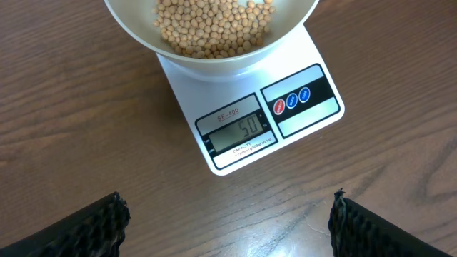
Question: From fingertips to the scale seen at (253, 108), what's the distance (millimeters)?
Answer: 150 mm

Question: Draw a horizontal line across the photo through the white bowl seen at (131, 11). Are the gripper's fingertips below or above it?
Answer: below

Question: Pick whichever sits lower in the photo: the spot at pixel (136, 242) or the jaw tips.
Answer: the spot at pixel (136, 242)

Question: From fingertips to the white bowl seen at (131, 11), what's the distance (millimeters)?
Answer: 181 mm

